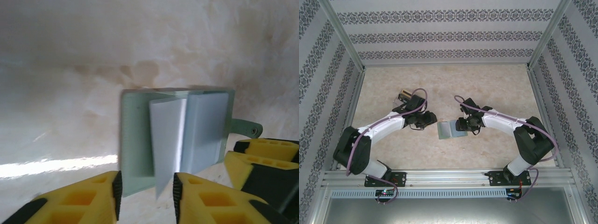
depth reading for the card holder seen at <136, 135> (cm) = 17.5
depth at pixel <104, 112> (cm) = 15.3
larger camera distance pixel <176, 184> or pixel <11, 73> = pixel <11, 73>
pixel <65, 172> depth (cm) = 14.7
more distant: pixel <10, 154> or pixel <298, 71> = pixel <298, 71>
